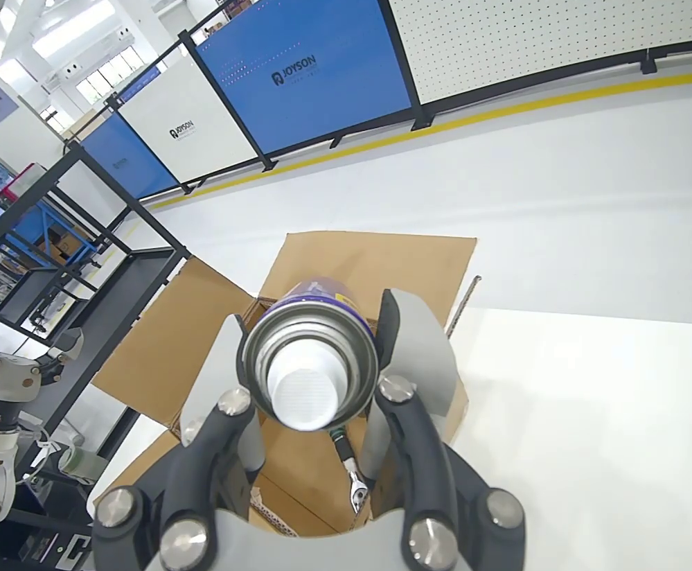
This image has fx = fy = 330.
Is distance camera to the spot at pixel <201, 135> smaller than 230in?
yes
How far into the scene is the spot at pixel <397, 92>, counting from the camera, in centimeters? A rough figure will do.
roughly 231cm
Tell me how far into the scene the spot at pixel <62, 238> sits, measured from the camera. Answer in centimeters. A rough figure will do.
roughly 290cm
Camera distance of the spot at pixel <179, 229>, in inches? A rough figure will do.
roughly 125in
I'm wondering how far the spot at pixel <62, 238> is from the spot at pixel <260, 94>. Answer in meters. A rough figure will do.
roughly 2.25m
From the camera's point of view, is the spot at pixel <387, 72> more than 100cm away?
yes
